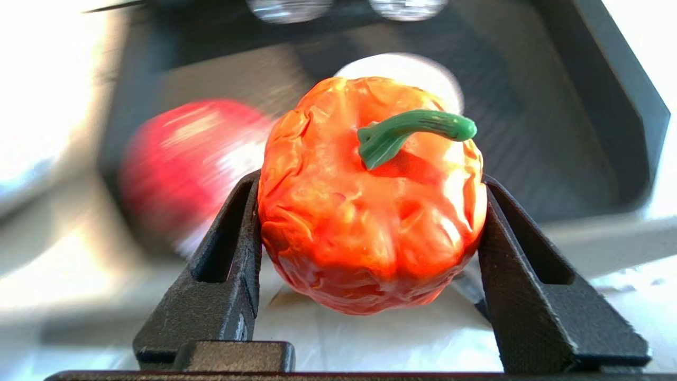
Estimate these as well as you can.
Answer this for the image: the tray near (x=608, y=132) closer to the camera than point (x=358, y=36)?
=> Yes.
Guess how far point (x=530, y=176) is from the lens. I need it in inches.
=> The range from the camera to point (x=530, y=176) is 11.0 in.
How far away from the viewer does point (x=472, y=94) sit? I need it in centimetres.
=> Point (x=472, y=94) has a depth from the camera of 31.0 cm.
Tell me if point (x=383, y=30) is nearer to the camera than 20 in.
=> Yes.
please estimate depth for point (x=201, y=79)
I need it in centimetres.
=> Measured from the camera, point (x=201, y=79) is 32.6 cm away.
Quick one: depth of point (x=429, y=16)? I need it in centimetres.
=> In camera coordinates, point (x=429, y=16) has a depth of 34.4 cm.
